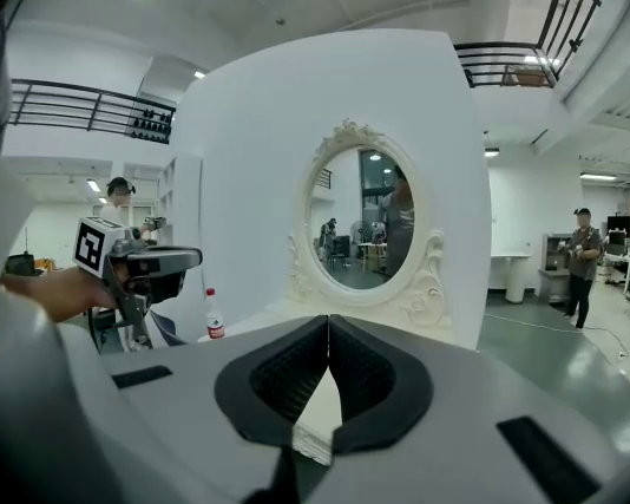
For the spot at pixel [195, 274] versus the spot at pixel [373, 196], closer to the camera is the spot at pixel [373, 196].
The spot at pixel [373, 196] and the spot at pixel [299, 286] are 50 centimetres apart.
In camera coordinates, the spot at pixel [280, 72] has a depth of 78 centimetres.
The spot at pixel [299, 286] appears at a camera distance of 81 centimetres.
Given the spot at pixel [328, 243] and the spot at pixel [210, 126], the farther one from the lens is the spot at pixel [210, 126].
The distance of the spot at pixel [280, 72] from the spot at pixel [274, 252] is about 109 centimetres.
